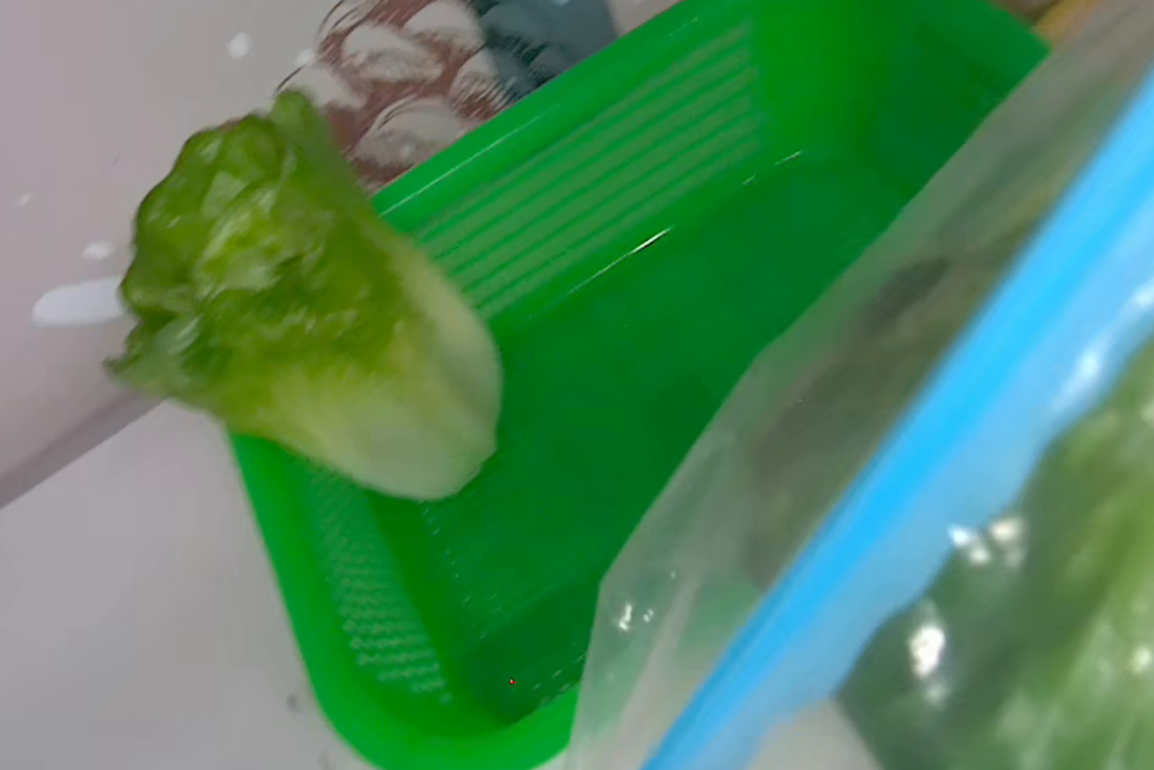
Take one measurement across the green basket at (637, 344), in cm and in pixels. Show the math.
Actual size ≈ 18.6 cm
Edge pixels: (396, 184), (716, 407)
Size in pixels = √((716 - 396)² + (407 - 184)²) = 390 px
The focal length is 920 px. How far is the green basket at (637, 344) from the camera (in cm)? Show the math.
Distance = focal length · actual size / size in pixels = 920 · 18.6 / 390 = 43.9 cm
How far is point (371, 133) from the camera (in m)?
0.575
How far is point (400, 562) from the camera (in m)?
0.446
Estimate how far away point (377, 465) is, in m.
0.403
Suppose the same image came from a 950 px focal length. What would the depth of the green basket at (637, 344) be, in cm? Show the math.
Distance = focal length · actual size / size in pixels = 950 · 18.6 / 390 = 45.3 cm
